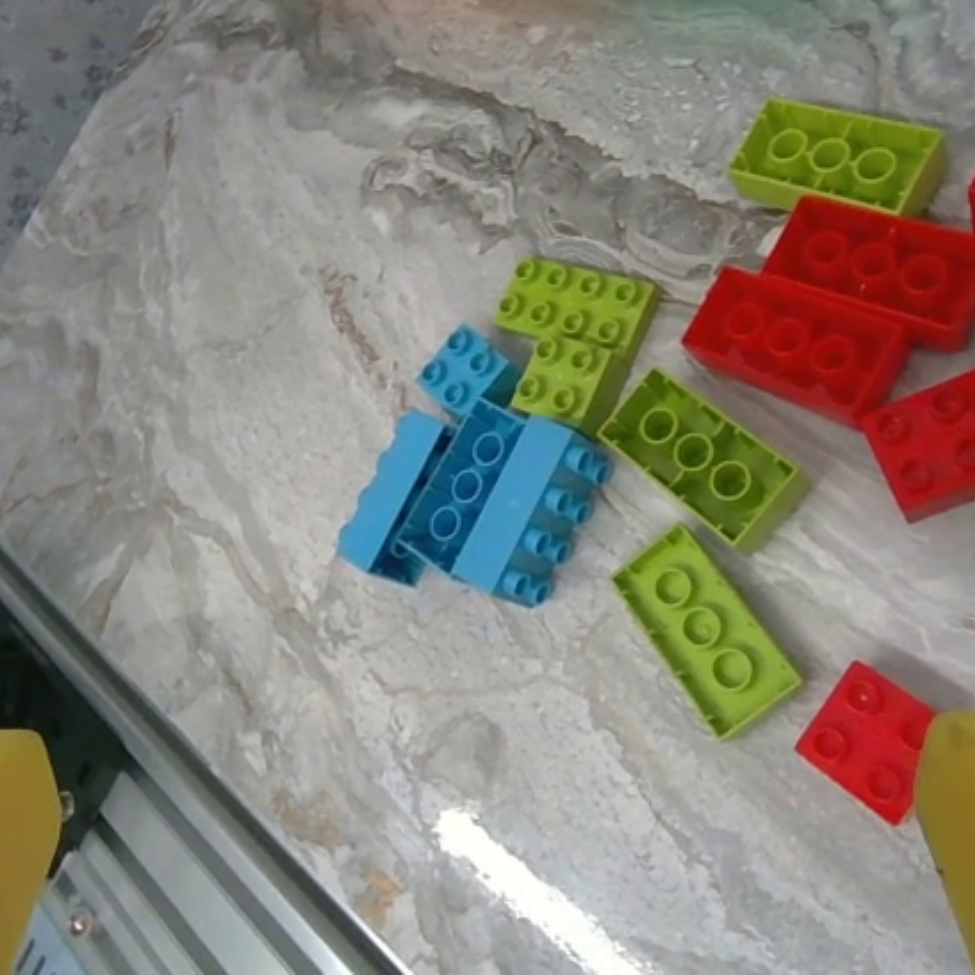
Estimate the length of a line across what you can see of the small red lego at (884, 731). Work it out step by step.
Actual size ≈ 3.1 cm
Endpoints: (845, 788), (910, 694)
Size in the image = sqrt((910 - 845)^2 + (788 - 694)^2) = 114 px
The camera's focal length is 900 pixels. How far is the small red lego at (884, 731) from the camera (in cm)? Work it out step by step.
Distance = focal length * actual size / size in the image = 900 * 3.1 / 114 = 24.5 cm
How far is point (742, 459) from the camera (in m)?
0.297
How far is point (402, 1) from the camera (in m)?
0.489
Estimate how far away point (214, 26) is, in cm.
58.5
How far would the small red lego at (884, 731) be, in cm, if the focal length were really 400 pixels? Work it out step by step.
Distance = focal length * actual size / size in the image = 400 * 3.1 / 114 = 10.9 cm
